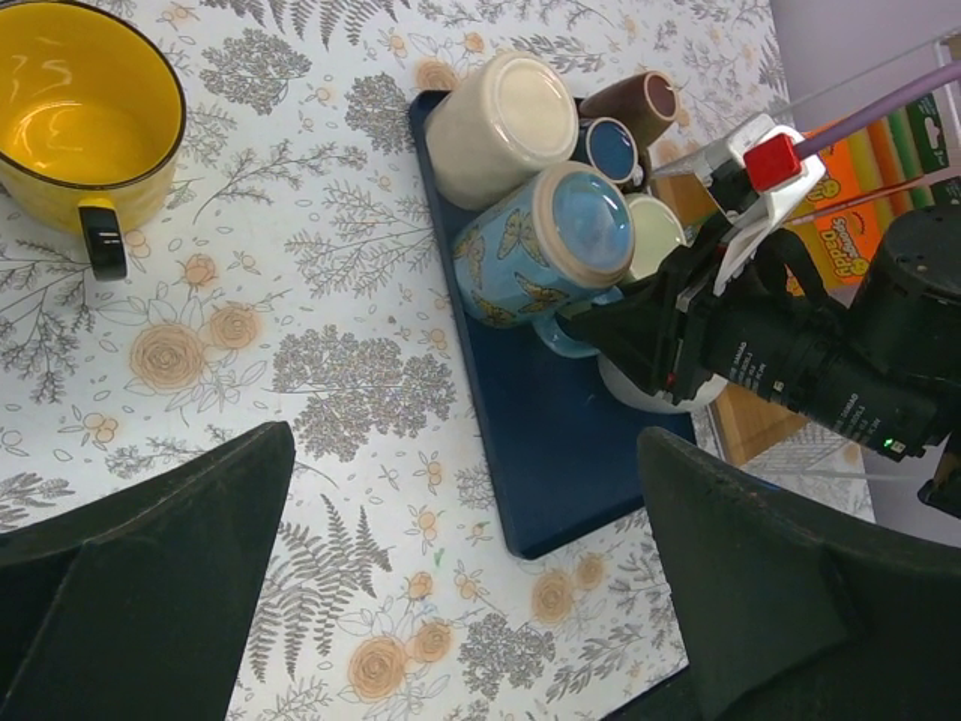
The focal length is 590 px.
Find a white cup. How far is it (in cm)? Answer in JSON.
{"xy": [505, 126], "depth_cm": 37.6}
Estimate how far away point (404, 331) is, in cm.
42.1
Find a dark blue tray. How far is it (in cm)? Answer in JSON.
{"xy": [559, 439], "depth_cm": 47.7}
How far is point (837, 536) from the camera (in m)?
0.077
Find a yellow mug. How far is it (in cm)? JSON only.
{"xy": [95, 105], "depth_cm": 32.4}
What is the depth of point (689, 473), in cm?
11.4
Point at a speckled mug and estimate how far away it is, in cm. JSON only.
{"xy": [551, 247], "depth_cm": 35.2}
